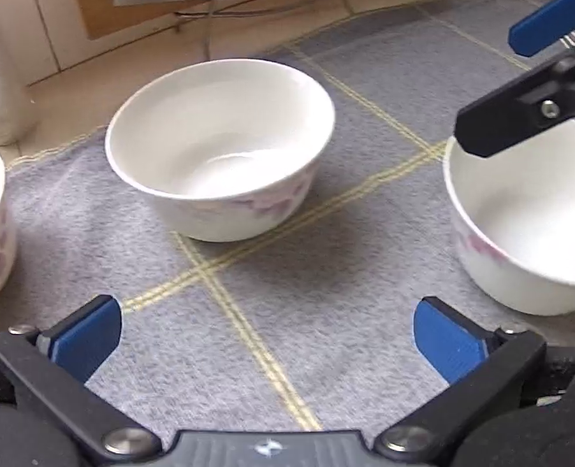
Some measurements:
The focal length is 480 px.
<question>Which is closer: the surface at [261, 69], the grey mat near [337, 289]?</question>
<answer>the grey mat near [337, 289]</answer>
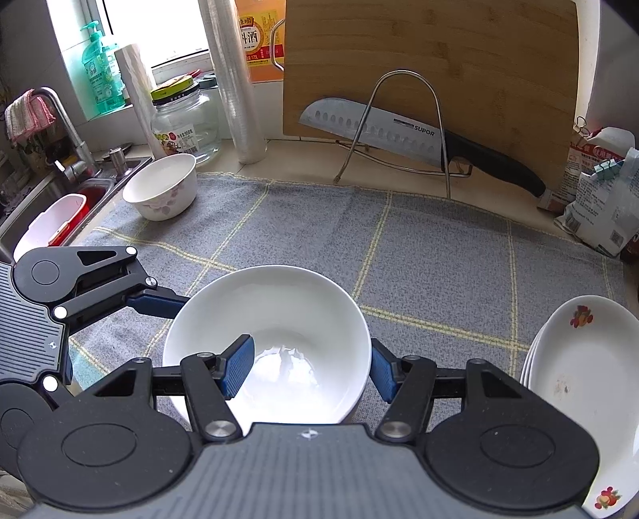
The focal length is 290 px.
<question>Which is closer: the plain white bowl near [276, 319], the bamboo cutting board near [431, 72]?</question>
<answer>the plain white bowl</answer>
